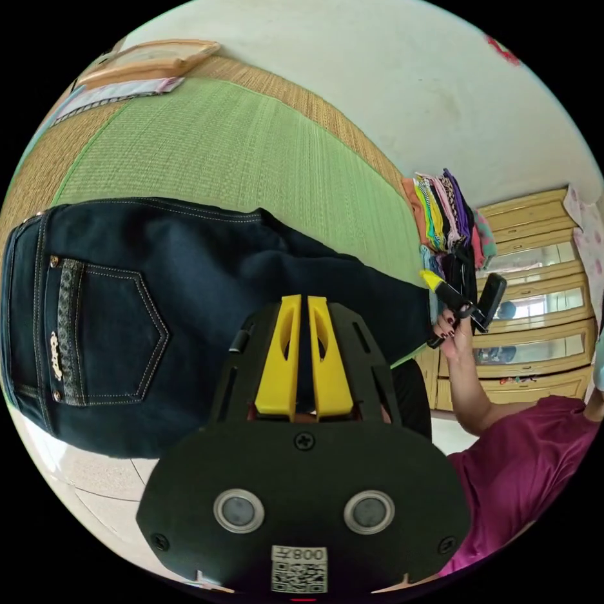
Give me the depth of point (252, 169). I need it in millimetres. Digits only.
328
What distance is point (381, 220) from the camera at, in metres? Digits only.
0.650
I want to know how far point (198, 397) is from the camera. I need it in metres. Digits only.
0.192
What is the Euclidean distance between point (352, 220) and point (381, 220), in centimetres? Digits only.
22.0
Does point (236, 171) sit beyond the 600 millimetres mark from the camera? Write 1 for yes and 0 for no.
0
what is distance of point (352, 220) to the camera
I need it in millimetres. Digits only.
521
